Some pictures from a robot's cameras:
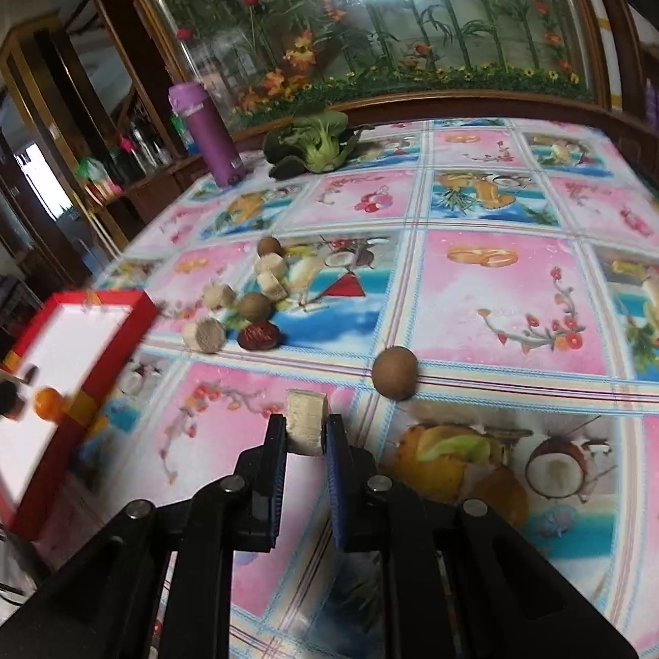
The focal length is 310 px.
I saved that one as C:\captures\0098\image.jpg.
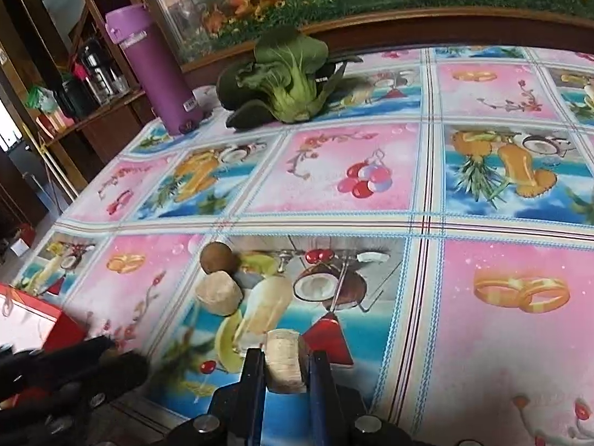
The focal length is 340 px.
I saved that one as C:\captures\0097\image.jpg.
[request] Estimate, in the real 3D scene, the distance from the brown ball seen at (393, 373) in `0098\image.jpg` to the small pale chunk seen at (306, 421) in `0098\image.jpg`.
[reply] 49 millimetres
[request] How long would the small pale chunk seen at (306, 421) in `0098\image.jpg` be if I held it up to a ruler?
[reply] 25 millimetres
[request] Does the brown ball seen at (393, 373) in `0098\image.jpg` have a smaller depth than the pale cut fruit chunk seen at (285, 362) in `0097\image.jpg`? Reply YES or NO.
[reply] NO
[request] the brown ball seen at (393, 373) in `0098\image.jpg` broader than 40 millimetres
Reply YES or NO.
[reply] NO
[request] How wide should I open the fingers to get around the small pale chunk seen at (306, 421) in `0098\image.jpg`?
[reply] 14 millimetres
